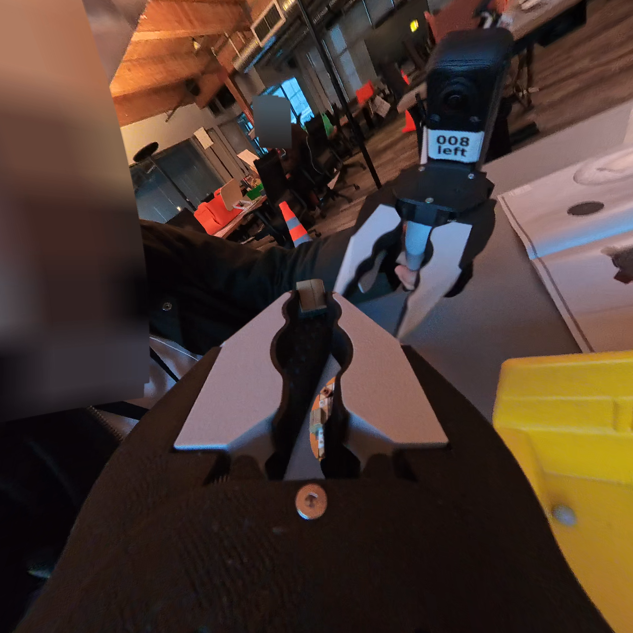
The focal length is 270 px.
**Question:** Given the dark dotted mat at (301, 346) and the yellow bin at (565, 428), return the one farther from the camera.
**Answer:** The dark dotted mat.

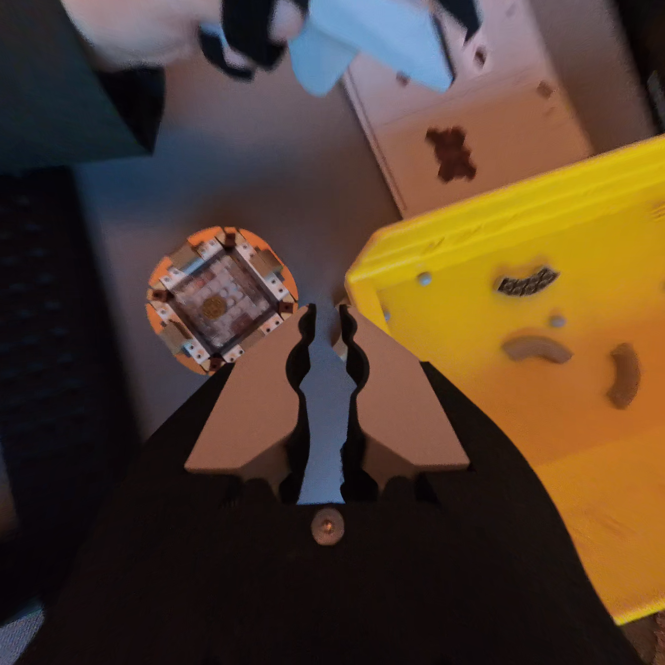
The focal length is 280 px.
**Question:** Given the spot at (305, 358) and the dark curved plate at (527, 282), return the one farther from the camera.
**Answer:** The dark curved plate at (527, 282).

